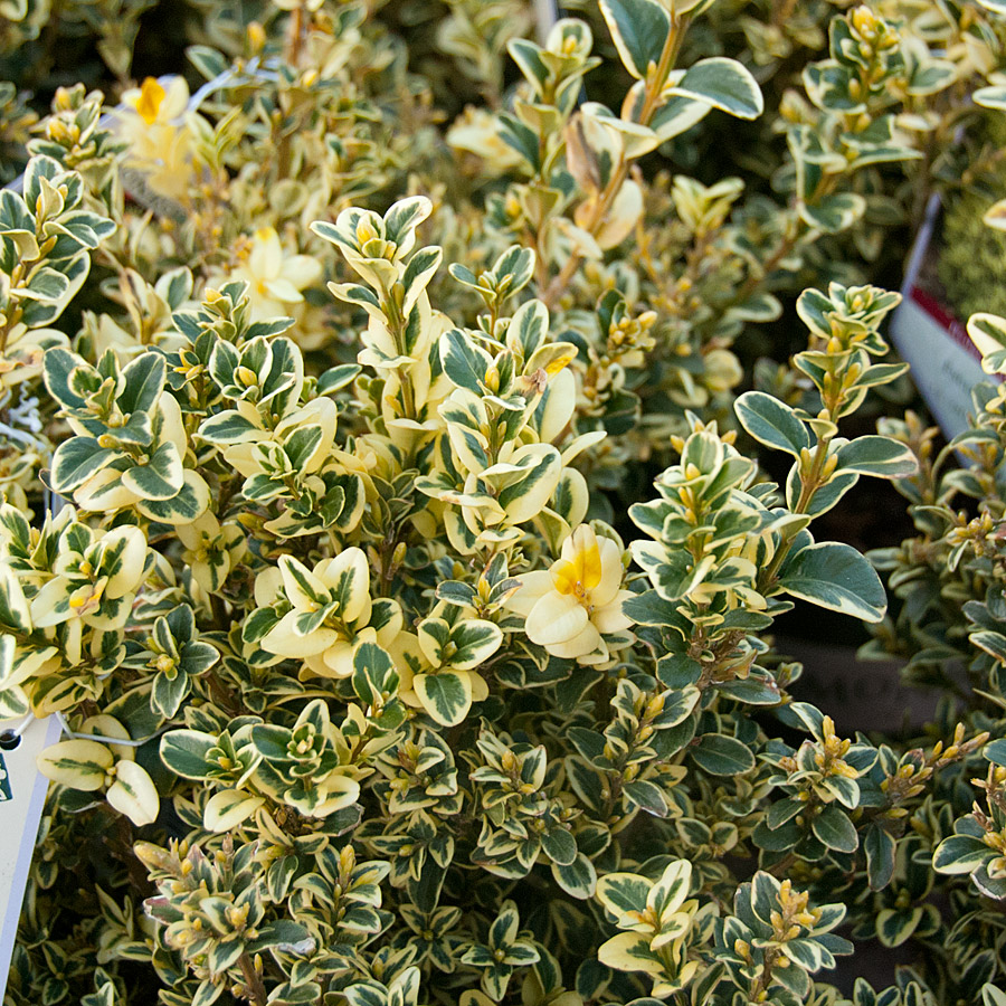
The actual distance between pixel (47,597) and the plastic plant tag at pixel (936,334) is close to 263 mm.
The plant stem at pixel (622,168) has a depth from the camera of 379 mm.
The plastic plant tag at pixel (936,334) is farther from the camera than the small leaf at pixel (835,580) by 140 mm.
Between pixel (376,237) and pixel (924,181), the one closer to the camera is pixel (376,237).
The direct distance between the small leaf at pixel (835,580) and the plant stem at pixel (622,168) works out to 127 mm.
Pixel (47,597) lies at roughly 297 mm from the camera.
